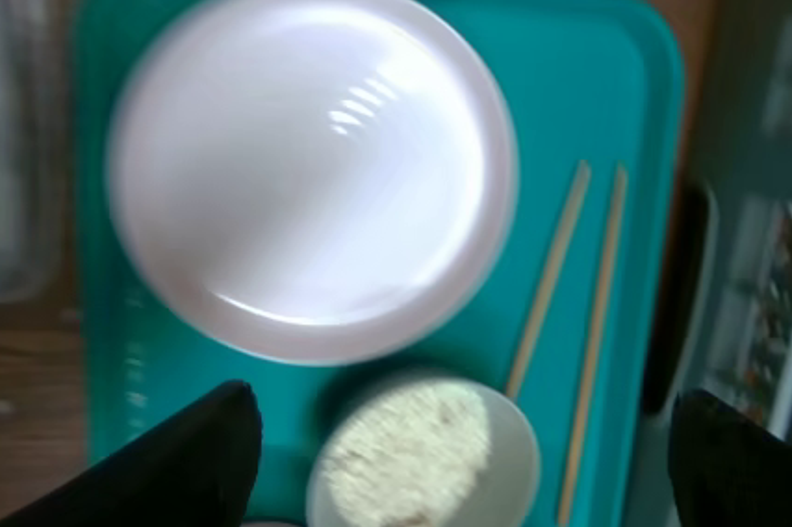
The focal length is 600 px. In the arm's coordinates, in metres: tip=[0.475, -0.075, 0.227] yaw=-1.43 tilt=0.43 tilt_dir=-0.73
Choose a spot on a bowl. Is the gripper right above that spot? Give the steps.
Bowl: pixel (310, 151)
Spot straight below the gripper: (318, 186)
Error right in the picture: about -0.002 m
Error up in the picture: about 0.019 m
Picture right, in the arm's axes = (cos(yaw), sin(yaw)) = (cos(-1.43), sin(-1.43)) = (0.140, -0.990)
Picture up, in the arm's axes = (-sin(yaw), cos(yaw)) = (0.990, 0.140)
Move = error right * picture right + error up * picture up = -0.002 * (0.140, -0.990) + 0.019 * (0.990, 0.140) = (0.019, 0.005) m
Goal = tip + move = (0.475, -0.075) + (0.019, 0.005) = (0.494, -0.070) m
Distance to move = sqrt(0.019^2 + 0.005^2) = 0.01965 m
Lined up (within 0.02 m)? 0.01965 < 0.02, so yes
